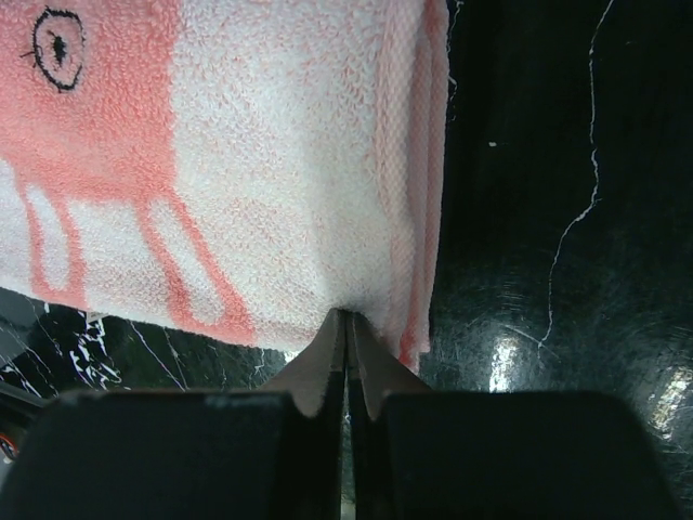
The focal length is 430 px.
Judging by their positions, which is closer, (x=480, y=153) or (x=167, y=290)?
(x=480, y=153)

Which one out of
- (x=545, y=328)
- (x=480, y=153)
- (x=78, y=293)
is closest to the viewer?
(x=480, y=153)

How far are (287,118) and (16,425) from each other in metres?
0.472

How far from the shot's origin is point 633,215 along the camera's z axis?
0.103 metres

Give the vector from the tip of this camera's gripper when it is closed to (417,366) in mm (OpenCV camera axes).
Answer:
(25, 17, 1)

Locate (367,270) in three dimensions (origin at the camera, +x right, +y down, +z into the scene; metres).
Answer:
(0.005, 0.002, 0.121)

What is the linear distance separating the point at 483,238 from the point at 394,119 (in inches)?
1.84

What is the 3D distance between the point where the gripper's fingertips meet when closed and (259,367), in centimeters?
7.4

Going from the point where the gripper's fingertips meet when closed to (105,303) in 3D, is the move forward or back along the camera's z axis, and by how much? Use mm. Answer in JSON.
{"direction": "forward", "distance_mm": 31}

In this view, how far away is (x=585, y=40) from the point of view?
89 mm

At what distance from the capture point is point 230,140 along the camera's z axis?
0.116 meters

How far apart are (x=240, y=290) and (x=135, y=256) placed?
4.7 cm

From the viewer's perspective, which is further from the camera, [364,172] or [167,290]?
[167,290]

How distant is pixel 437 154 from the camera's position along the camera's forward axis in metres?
0.109

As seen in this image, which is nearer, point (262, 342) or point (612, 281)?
point (612, 281)

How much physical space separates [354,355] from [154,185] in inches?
3.43

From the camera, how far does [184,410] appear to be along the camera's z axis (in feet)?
0.110

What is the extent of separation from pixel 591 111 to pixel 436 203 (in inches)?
1.65

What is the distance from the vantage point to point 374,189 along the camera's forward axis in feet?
0.346

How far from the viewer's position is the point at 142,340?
23.4 cm

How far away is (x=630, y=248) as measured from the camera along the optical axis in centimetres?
10.7

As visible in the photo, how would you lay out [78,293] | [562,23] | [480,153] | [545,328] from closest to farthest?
[562,23] < [480,153] < [545,328] < [78,293]

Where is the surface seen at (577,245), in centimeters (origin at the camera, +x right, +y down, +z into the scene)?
(6.0, -0.5, 11.2)

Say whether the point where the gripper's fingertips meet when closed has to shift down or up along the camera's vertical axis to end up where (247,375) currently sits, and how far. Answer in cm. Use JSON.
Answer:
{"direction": "down", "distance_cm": 3.6}

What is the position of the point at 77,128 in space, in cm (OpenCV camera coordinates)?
(-8.6, -4.3, 13.2)

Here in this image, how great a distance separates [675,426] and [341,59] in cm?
14.5

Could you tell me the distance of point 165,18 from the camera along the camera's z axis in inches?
4.14
